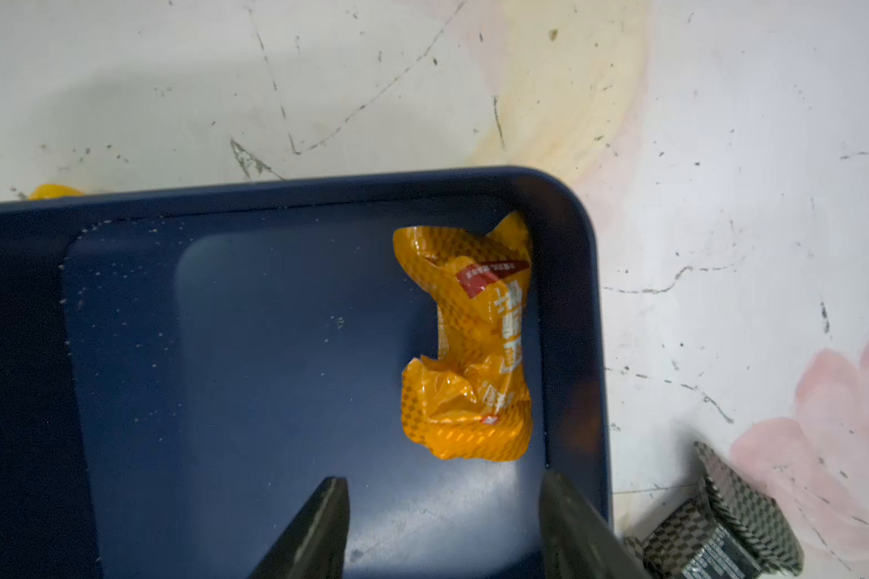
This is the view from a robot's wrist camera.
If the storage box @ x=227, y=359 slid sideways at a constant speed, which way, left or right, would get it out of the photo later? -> right
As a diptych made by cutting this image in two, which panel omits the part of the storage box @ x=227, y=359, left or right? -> right
